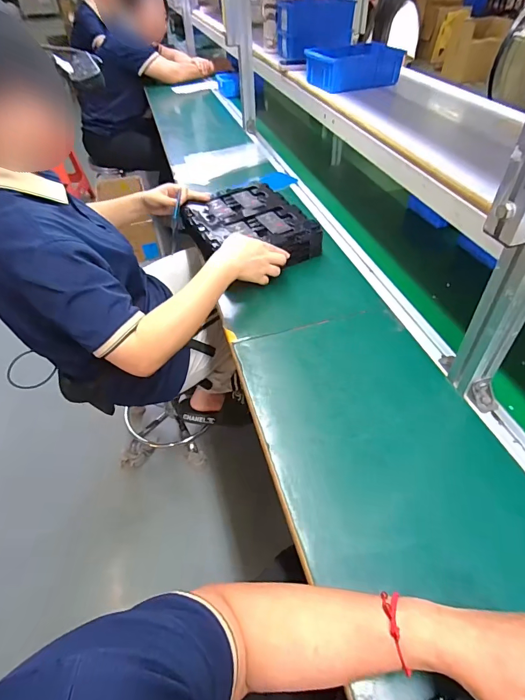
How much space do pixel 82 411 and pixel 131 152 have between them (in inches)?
52.79

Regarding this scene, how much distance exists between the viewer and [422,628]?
31.9 centimetres

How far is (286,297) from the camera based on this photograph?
76.2 cm

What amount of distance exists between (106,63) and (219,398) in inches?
67.67

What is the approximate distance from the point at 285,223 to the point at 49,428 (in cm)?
107.3

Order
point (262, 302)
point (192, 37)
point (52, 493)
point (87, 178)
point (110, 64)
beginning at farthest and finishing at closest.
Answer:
point (87, 178), point (192, 37), point (110, 64), point (52, 493), point (262, 302)

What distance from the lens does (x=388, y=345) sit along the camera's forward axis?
656mm

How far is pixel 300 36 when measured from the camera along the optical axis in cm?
109.0

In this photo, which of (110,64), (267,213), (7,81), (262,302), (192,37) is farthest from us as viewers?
(192,37)

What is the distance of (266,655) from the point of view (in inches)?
13.35

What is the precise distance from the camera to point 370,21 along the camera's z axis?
171.1 centimetres

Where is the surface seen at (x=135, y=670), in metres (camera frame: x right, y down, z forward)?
(-0.059, 0.148, 0.180)

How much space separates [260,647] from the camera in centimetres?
34.0

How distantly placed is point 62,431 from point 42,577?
0.47 meters

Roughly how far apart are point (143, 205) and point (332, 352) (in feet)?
1.97

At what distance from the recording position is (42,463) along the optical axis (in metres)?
1.32

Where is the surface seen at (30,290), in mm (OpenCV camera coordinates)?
(-361, -92, 605)

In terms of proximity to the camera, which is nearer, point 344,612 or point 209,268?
point 344,612

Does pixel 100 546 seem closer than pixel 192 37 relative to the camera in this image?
Yes

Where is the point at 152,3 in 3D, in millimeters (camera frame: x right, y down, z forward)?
(-526, -1660, 1864)

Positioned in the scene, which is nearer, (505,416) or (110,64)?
(505,416)

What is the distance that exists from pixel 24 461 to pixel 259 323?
1047 millimetres

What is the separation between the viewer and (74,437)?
4.472ft
